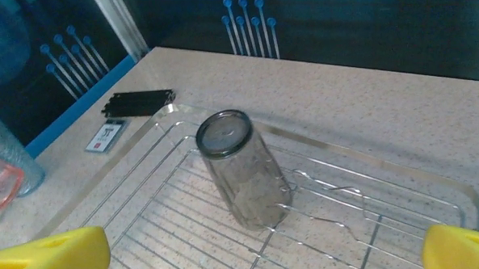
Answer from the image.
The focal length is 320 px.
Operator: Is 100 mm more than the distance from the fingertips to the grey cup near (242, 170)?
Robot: No.
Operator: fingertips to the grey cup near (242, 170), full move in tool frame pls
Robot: 19 mm to the left, 109 mm down, 195 mm forward.
